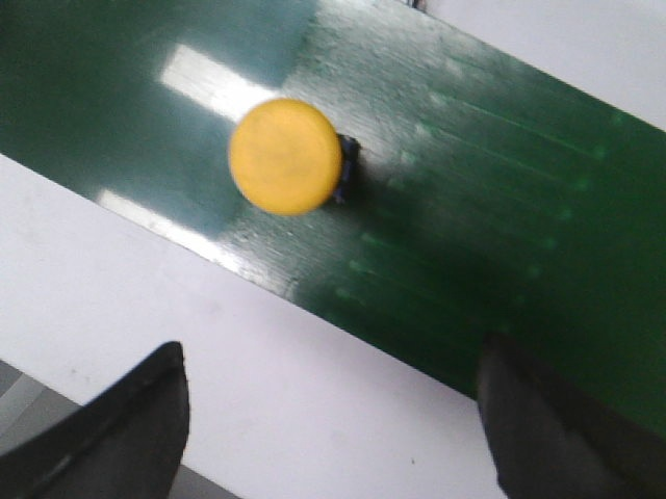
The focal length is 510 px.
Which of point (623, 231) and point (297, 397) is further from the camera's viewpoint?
point (297, 397)

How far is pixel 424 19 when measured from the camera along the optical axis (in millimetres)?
231

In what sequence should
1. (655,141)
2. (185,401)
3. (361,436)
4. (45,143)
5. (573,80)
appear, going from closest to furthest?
(185,401) < (655,141) < (45,143) < (573,80) < (361,436)

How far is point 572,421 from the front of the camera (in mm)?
78

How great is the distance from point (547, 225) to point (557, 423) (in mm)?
171

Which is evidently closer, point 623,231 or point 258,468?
point 623,231

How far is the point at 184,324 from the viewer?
333 mm

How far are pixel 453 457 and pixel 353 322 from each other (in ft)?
0.45

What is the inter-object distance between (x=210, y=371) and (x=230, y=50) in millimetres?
201

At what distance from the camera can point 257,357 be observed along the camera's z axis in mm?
331

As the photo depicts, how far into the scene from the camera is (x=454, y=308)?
0.801 ft

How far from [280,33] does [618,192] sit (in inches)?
6.68

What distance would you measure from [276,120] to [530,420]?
0.11m

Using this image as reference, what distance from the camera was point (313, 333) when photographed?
12.80 inches

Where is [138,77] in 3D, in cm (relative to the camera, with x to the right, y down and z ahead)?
(-9.2, -7.7, 25.0)

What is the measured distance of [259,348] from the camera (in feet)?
1.08

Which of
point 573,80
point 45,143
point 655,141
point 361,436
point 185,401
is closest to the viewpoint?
point 185,401

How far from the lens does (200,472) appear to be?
342 millimetres

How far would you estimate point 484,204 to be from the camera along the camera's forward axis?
0.779ft

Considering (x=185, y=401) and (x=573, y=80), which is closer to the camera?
(x=185, y=401)

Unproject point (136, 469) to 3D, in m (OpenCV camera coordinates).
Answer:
(-0.033, 0.039, 0.088)

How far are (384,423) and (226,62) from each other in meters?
0.23

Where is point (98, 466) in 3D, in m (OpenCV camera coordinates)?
(-0.033, 0.033, 0.074)
